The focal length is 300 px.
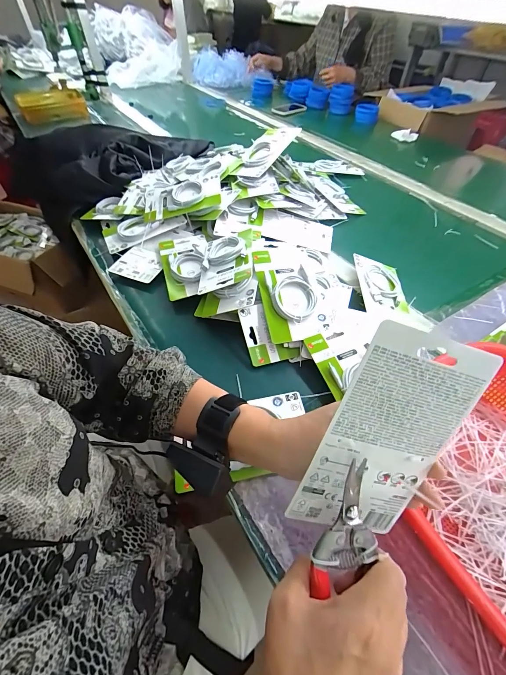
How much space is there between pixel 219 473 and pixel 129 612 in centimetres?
10.9

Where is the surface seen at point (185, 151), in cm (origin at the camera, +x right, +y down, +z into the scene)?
(-21.0, -57.8, 94.2)

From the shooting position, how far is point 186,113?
180.1 cm

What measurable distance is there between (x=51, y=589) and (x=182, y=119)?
2.247 m

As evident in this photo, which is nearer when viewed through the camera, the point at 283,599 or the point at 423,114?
the point at 283,599

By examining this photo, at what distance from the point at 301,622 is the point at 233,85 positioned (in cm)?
204.9

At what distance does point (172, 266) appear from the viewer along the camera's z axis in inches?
23.66

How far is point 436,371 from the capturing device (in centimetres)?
21.1

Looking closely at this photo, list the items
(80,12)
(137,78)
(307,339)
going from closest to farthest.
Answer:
1. (307,339)
2. (80,12)
3. (137,78)

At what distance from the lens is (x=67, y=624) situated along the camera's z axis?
16.8cm

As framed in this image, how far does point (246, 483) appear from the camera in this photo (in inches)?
14.57

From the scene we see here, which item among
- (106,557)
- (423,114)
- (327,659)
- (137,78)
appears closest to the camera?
(327,659)

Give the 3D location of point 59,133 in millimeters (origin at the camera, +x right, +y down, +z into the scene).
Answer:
(-534, -561, 833)

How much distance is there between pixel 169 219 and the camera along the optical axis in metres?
0.680

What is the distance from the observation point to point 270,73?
1.667 meters

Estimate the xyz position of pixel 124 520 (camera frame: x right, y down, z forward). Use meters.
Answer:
(-0.122, 0.175, 0.288)

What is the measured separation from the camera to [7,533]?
0.161 m

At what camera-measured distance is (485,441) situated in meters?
0.373

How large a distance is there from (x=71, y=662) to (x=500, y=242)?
0.967 m

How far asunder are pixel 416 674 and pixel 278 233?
67.3 cm

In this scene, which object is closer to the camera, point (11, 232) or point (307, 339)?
point (307, 339)

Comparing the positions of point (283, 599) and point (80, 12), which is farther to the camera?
point (80, 12)

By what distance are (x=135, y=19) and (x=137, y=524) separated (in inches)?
108.85
